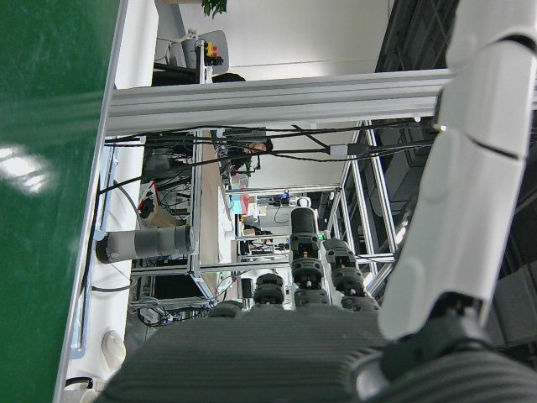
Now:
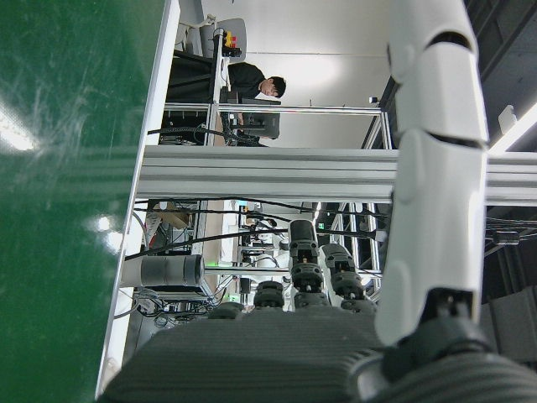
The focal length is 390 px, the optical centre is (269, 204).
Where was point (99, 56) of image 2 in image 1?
out of view
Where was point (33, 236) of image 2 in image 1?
[27, 55]
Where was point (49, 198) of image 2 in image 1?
[37, 38]
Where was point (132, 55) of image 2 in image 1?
out of view
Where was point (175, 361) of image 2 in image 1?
on the gripper
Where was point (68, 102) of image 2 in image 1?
out of view
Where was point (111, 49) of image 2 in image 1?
out of view
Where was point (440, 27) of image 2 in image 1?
moved
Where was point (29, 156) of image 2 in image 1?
out of view
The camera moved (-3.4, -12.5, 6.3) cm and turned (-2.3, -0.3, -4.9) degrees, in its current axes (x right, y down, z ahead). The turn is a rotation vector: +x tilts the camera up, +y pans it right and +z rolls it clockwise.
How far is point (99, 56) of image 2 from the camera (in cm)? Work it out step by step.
Match in image 1: out of view, so can't triangulate
Estimated depth ≈ 22.8 cm
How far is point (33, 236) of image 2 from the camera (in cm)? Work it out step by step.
Match in image 1: (27, 55)
Lens distortion: small
Without the rotation = (27, 55) rotated by (2.3, 0.3, 4.9) degrees = (40, 17)
Parallax in y = 17 − 236 = -219 px
Pixels from centre = 17 − 204 = -187 px
Depth = (focal length × move down − pixels from centre × move ahead) / parallax = (390 × (-12.5) − (-187) × 6.3) / (-219) = (-4875 − (-1178.1)) / (-219) = -3696.9 / (-219) = 16.9 cm
